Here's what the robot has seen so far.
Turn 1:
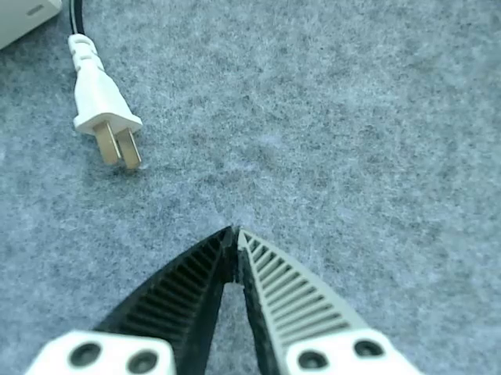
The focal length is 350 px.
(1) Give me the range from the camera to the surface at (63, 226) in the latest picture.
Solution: 13.3 cm.
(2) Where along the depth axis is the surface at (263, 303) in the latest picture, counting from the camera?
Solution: 8.9 cm.
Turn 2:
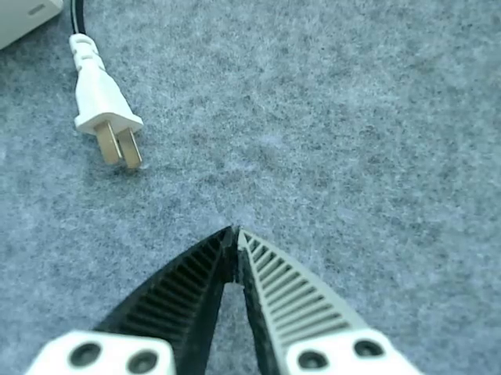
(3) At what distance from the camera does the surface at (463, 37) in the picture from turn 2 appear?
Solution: 13.8 cm.
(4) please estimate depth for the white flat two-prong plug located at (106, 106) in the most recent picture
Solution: 11.9 cm.
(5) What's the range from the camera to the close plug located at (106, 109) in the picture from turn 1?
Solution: 11.7 cm.
